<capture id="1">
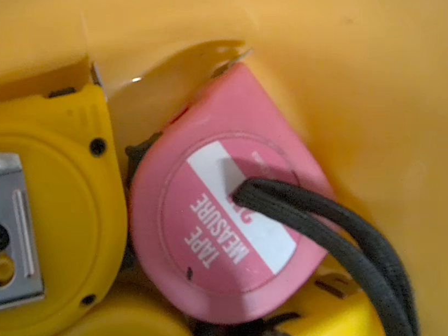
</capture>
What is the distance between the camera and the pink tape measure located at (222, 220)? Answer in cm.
10.4

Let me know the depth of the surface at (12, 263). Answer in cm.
7.6

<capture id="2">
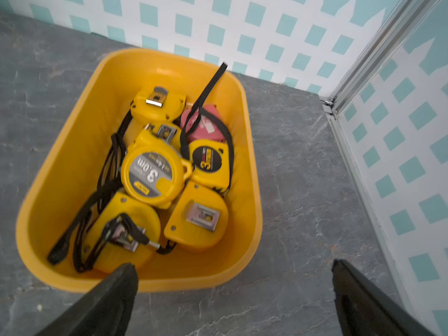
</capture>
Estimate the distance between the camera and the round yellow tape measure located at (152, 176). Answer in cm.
19.7

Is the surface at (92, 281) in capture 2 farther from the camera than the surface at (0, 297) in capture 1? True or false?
true

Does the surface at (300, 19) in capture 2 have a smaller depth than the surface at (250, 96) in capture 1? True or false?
false

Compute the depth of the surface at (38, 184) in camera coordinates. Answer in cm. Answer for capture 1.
7.9

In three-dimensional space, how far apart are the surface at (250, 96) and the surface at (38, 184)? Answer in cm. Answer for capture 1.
5.9

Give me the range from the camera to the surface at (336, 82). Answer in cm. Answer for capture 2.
44.9

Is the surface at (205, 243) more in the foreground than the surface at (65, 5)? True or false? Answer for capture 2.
true

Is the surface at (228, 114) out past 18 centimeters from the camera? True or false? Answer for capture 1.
false

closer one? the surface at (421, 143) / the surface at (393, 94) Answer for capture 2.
surface at (421, 143)

